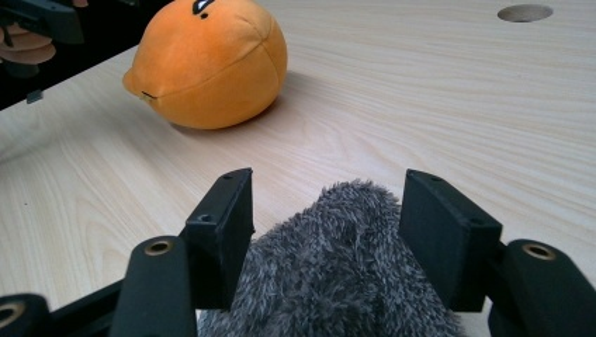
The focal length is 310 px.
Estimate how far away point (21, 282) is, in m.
0.210
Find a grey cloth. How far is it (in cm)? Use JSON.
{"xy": [333, 282], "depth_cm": 11.9}
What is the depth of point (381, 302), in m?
0.115
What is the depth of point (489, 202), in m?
0.174
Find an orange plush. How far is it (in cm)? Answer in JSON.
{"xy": [205, 73], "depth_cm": 23.1}
